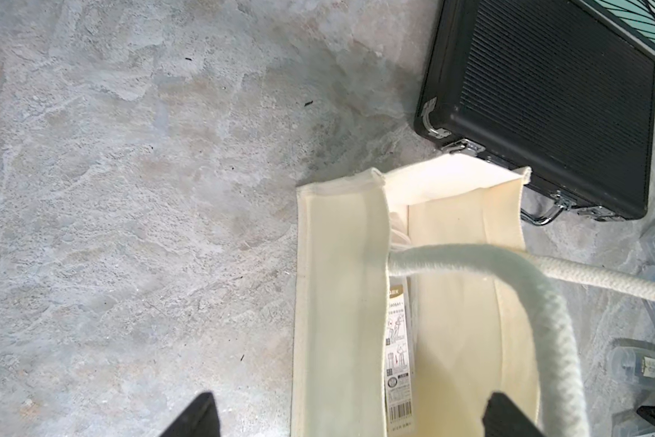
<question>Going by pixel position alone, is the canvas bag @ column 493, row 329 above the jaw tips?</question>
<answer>yes</answer>
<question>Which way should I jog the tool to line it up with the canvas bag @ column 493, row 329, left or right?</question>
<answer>right</answer>
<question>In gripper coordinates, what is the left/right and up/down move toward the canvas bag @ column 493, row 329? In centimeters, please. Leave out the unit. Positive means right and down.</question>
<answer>10.8, 12.7</answer>
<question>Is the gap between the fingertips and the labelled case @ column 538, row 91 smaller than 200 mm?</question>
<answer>no</answer>
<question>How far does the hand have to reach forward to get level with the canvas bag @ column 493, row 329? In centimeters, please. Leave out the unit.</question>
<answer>14.8</answer>
